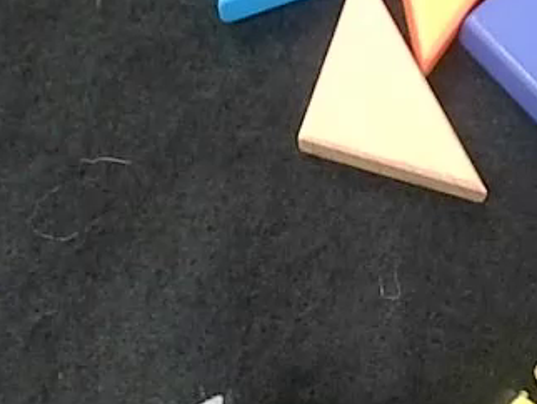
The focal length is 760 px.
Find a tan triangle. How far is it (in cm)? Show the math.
Location: (376, 119)
Edge pixels: (301, 150), (426, 80)
Size in the image = √((426 − 301)² + (150 − 80)²) = 143 px
Physical size ≈ 2.5 cm
Depth = focal length × physical size / size in the image = 760 × 2.5 / 143 = 13.3 cm
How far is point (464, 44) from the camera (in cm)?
14.2
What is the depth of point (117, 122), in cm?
14.5
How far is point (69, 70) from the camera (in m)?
0.15
